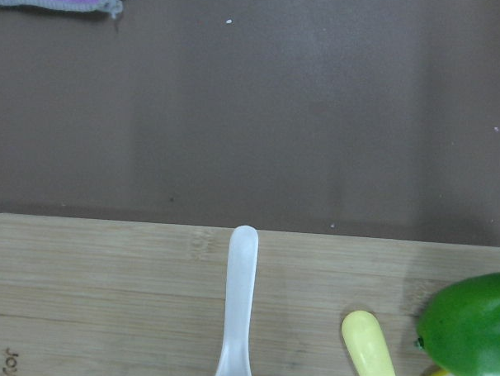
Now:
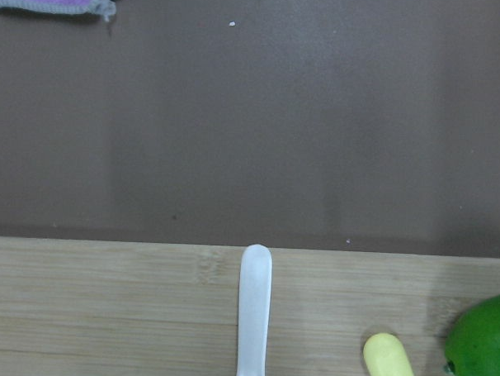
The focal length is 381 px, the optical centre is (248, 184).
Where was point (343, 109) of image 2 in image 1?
[331, 102]
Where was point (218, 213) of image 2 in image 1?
[212, 197]
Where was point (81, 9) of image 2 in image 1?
[91, 7]
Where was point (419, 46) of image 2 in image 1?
[404, 44]
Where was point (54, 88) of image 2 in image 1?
[65, 79]
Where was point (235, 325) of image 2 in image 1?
[223, 299]
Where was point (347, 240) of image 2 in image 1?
[332, 225]
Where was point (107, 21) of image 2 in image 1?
[114, 18]
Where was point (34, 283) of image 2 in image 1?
[42, 255]
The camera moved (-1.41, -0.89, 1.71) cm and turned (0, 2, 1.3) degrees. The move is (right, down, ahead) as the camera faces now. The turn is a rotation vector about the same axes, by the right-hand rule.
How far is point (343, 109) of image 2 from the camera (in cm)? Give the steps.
Same point in image 1: (331, 102)
Lens distortion: small
With the camera's turn undone = (331, 102) rotated by (0, -2, -1.3) degrees = (315, 101)
Shift in x = 315 − 343 = -28 px
Pixels from centre = 315 − 248 = 67 px
Depth = (focal length × move right − pixels from centre × move ahead) / shift = (381 × (-1.41) − 67 × 1.71) / (-28) = (-537.21 − 114.57) / (-28) = -651.78 / (-28) = 23.3 cm
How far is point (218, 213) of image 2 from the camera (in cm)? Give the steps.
Same point in image 1: (212, 197)
Lens distortion: small
With the camera's turn undone = (212, 197) rotated by (0, -2, -1.3) degrees = (199, 198)
Shift in x = 199 − 218 = -19 px
Pixels from centre = 199 − 248 = -49 px
Depth = (focal length × move right − pixels from centre × move ahead) / shift = (381 × (-1.41) − (-49) × 1.71) / (-19) = (-537.21 − (-83.79)) / (-19) = -453.42 / (-19) = 23.9 cm
